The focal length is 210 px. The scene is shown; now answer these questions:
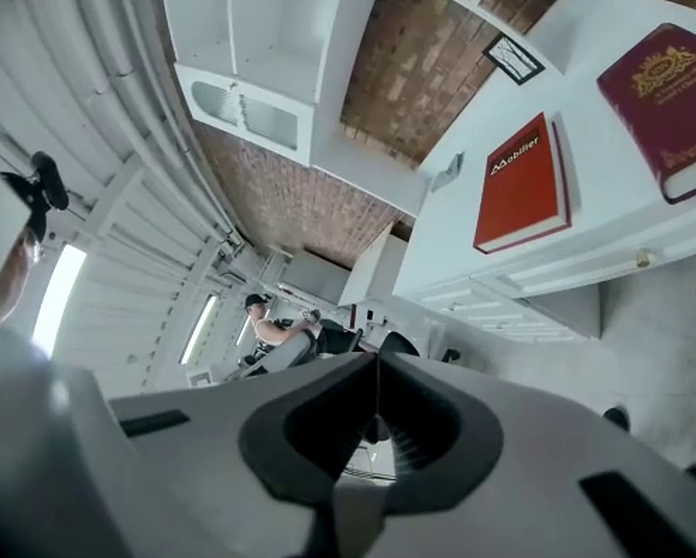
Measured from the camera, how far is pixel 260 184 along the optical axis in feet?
5.90

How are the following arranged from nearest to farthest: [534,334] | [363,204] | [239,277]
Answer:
[534,334] < [363,204] < [239,277]

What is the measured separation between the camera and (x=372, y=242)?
200.9cm

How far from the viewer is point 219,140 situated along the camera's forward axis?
54.55 inches

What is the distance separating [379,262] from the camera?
1418 millimetres

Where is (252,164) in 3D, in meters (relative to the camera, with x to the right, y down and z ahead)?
(-0.800, -0.891, 1.542)

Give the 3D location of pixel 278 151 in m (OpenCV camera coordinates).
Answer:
(-0.304, -0.518, 0.797)

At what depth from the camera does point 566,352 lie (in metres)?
0.61

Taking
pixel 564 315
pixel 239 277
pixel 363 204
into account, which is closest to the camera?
pixel 564 315

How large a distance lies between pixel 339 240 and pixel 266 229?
127.6cm

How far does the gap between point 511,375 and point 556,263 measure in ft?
3.09

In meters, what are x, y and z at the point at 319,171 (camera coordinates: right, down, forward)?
(-0.203, -0.704, 1.320)

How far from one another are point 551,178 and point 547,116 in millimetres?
228

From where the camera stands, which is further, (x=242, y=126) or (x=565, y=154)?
(x=242, y=126)

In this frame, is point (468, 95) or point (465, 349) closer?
point (468, 95)

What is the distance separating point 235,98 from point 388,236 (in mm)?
1189

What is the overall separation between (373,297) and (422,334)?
826 mm

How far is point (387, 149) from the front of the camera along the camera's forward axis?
3.057ft

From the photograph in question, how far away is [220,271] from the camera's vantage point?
3713 mm

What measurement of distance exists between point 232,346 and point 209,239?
7.711ft

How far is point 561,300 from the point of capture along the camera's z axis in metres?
0.43

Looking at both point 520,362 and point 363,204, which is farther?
point 363,204

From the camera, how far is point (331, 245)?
98.34 inches
